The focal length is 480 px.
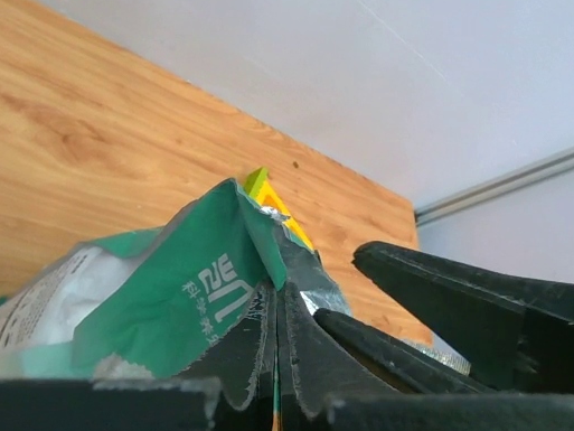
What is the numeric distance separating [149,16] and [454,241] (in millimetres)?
696

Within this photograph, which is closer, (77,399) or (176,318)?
(77,399)

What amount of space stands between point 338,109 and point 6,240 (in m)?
0.47

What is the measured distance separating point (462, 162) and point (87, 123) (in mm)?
627

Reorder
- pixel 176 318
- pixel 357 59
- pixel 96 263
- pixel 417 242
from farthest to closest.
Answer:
1. pixel 417 242
2. pixel 357 59
3. pixel 96 263
4. pixel 176 318

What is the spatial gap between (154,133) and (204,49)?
0.401ft

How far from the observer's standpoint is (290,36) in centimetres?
59.2

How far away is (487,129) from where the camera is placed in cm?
77.7

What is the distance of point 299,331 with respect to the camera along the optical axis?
101 mm

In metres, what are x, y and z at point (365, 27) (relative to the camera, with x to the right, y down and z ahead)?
(0.093, -0.223, 0.584)

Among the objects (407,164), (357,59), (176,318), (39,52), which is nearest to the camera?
(176,318)

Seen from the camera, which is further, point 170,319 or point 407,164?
point 407,164

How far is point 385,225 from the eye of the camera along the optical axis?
2.918 ft

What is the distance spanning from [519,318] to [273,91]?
0.60m

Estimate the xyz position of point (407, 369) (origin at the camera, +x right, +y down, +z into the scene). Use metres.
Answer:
(0.028, 0.036, 0.111)

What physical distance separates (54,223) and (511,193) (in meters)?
0.79

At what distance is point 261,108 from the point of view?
0.71 m

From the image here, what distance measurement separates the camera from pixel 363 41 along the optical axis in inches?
23.81

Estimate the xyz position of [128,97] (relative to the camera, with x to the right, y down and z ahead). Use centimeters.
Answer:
(-18.6, -13.8, 57.0)

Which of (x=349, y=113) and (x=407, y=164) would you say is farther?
(x=407, y=164)

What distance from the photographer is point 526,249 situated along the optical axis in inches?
33.72

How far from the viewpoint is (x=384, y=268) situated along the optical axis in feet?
0.45

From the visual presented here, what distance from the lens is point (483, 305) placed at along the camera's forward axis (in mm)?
123
